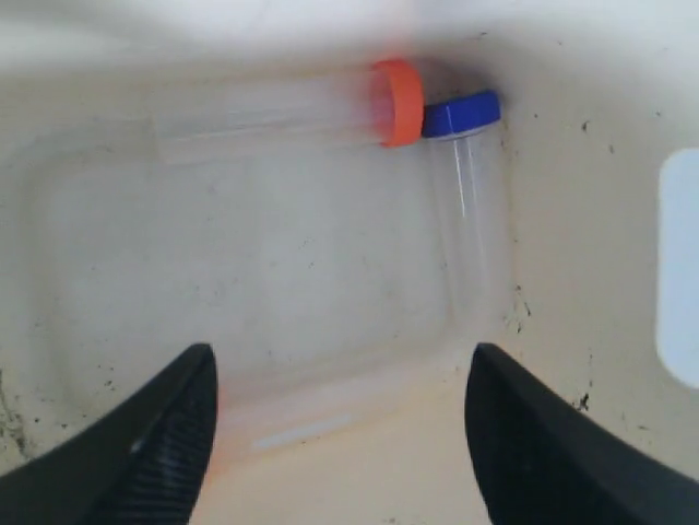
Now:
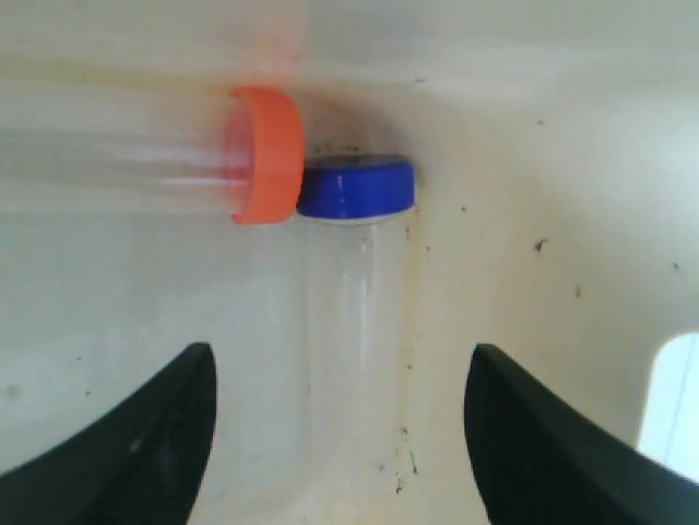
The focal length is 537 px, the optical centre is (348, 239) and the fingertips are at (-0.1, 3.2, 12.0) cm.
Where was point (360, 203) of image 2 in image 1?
[462, 121]
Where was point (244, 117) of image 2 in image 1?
[381, 80]
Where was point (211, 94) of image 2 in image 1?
[360, 70]
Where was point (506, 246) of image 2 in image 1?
[567, 134]
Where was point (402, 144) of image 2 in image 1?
[489, 81]
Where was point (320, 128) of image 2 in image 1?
[433, 82]
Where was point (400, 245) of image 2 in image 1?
[497, 153]
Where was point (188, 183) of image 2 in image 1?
[352, 125]
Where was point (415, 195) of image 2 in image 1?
[501, 112]
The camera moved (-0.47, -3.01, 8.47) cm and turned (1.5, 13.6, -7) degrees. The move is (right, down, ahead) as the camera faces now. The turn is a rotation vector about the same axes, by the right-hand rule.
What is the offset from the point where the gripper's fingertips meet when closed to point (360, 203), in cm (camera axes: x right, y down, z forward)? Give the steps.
Match in image 1: (462, 121)
Lens distortion: small
With the camera's turn undone = (462, 121) rotated by (-1.5, -13.6, 7) degrees = (345, 145)
Disparity in y = 145 − 203 = -58 px
Pixels from centre = 145 − 239 = -94 px
Depth = (focal length × move down − pixels from centre × move ahead) ÷ disparity = (537 × (-3.01) − (-94) × 8.47) ÷ (-58) = (-1616.37 − (-796.18)) ÷ (-58) = -820.19 ÷ (-58) = 14.1 cm
Right of the camera = (x − centre x) × depth ÷ focal length = (360 − 348) × 14.1 ÷ 537 = 0.3 cm
Down from the camera = (y − centre y) × depth ÷ focal length = (203 − 239) × 14.1 ÷ 537 = -0.9 cm
Offset = (right, down, depth) − fingertips = (0.3, -0.9, 14.1) − (-0.1, 3.2, 12.0) = (0.4, -4.1, 2.1) cm
Would the fingertips close on that exact spot? no
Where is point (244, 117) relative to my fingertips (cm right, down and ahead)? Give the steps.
Match in image 1: (381, 80)
Lens distortion: small
With the camera's turn undone = (381, 80) rotated by (-1.5, -13.6, 7) degrees = (272, 91)
Disparity in x = 272 − 244 = 28 px
Pixels from centre = 272 − 348 = -76 px
Depth = (focal length × move right − pixels from centre × move ahead) ÷ disparity = (537 × (-0.47) − (-76) × 8.47) ÷ 28 = (-252.39 − (-643.72)) ÷ 28 = 391.33 ÷ 28 = 14.0 cm
Right of the camera = (x − centre x) × depth ÷ focal length = (244 − 348) × 14.0 ÷ 537 = -2.7 cm
Down from the camera = (y − centre y) × depth ÷ focal length = (117 − 239) × 14.0 ÷ 537 = -3.2 cm
Offset = (right, down, depth) − fingertips = (-2.7, -3.2, 14.0) − (-0.1, 3.2, 12.0) = (-2.6, -6.4, 2.0) cm
Would the fingertips close on that exact spot? no
